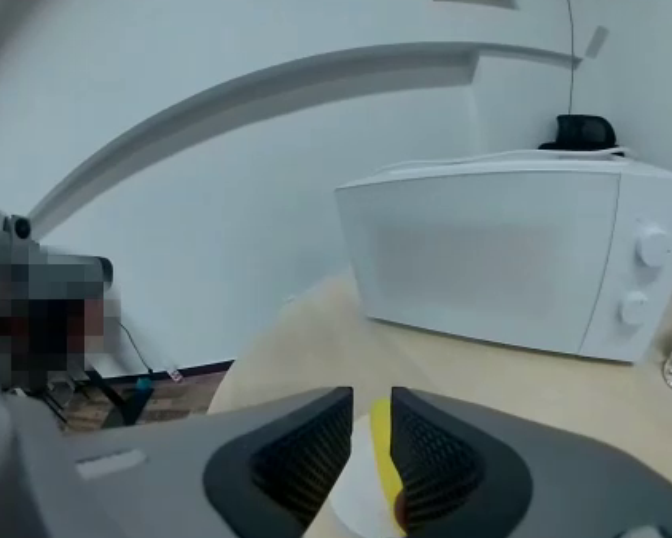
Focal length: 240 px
* **range to the surface at 284,239:** 1.209 m
* **3D dist the surface at 360,392 to the surface at 188,292:** 1.365 m
* **shallower of the surface at 360,392 and the surface at 188,292:** The surface at 360,392
* **distance from camera to the surface at 328,358:** 0.400 m
